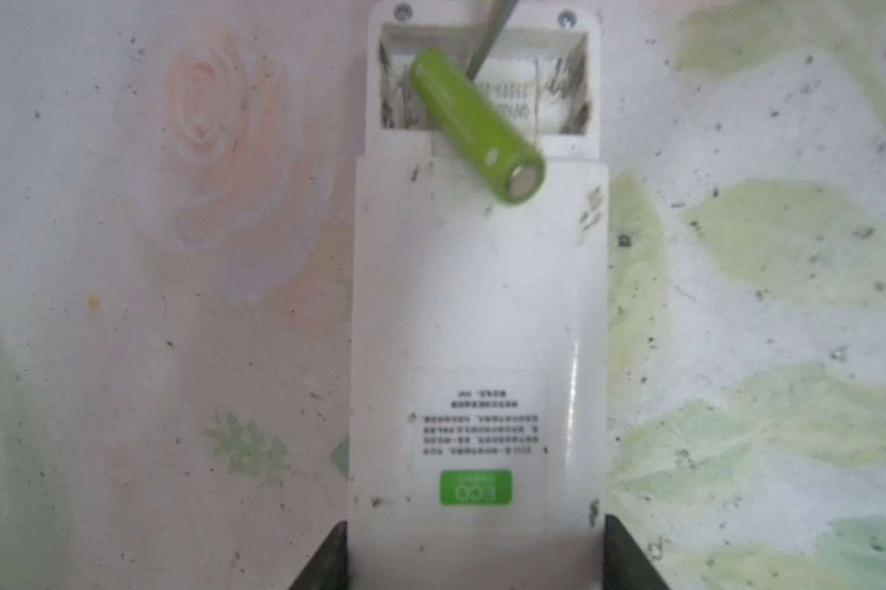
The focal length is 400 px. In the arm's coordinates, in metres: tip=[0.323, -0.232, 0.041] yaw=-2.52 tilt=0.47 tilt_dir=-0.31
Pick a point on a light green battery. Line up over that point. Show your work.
Light green battery: pixel (476, 126)
Going straight down, the gripper lands at: (473, 548)
Offset right in the image ≈ 0.003 m
Offset up in the image ≈ 0.086 m
Image right, in the arm's axes = (cos(yaw), sin(yaw)) = (cos(-2.52), sin(-2.52)) = (-0.813, -0.582)
Image up, in the arm's axes = (-sin(yaw), cos(yaw)) = (0.582, -0.813)
Move = offset right · image right + offset up · image up = 0.003 · (-0.813, -0.582) + 0.086 · (0.582, -0.813) = (0.048, -0.072) m
Target = tip + move = (0.323, -0.232) + (0.048, -0.072) = (0.371, -0.304) m
Distance to move = √(0.048² + (-0.072)²) = 0.087 m
Lined up already (within 0.02 m)? 0.087 ≥ 0.02, so no
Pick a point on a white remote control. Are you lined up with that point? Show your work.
White remote control: pixel (476, 294)
Going straight down, the gripper lands at: (473, 548)
Offset right in the image ≈ 0.003 m
Offset up in the image ≈ 0.056 m
Image right, in the arm's axes = (cos(yaw), sin(yaw)) = (cos(-2.52), sin(-2.52)) = (-0.813, -0.582)
Image up, in the arm's axes = (-sin(yaw), cos(yaw)) = (0.582, -0.813)
Move = offset right · image right + offset up · image up = 0.003 · (-0.813, -0.582) + 0.056 · (0.582, -0.813) = (0.030, -0.047) m
Target = tip + move = (0.323, -0.232) + (0.030, -0.047) = (0.353, -0.279) m
Distance to move = √(0.030² + (-0.047)²) = 0.056 m
Lined up (within 0.02 m)? 0.056 ≥ 0.02, so no
